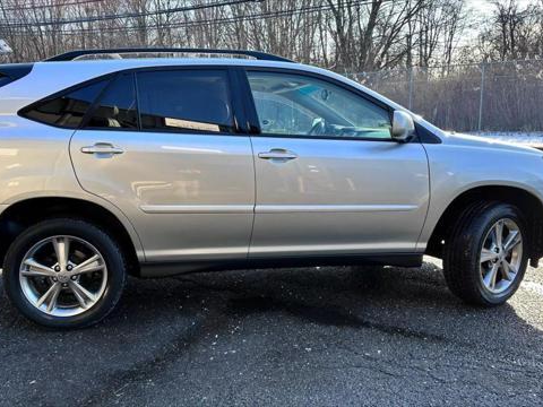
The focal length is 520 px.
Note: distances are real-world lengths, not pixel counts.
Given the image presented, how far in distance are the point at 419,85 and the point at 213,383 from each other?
1983cm

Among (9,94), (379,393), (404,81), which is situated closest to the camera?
(379,393)

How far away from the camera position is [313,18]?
2850 cm

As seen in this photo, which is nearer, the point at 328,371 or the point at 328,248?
the point at 328,371

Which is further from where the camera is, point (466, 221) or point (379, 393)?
point (466, 221)

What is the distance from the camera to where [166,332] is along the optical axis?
3463 mm

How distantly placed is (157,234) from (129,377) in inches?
37.3

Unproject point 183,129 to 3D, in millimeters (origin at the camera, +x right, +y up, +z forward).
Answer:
(-580, 490, 3413)

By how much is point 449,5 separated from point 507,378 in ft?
102

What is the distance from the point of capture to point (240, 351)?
3.21 meters

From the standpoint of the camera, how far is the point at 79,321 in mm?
3422

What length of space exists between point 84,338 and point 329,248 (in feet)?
5.81

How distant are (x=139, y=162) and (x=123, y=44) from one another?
28.9 metres

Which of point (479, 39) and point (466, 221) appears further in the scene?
point (479, 39)

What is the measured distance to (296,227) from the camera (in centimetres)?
358

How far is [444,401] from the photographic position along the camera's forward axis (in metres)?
2.68

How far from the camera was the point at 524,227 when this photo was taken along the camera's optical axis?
13.3 feet

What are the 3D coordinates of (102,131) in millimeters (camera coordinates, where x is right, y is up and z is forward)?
(-1093, 464, 3309)

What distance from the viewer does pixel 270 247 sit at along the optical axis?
362cm

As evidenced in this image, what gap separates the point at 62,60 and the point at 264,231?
184 cm

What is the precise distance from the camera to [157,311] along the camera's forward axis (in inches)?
151

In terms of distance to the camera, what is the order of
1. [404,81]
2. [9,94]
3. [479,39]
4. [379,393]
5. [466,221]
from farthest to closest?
[479,39]
[404,81]
[466,221]
[9,94]
[379,393]

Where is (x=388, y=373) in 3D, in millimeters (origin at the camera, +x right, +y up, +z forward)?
(656, -957, 2959)
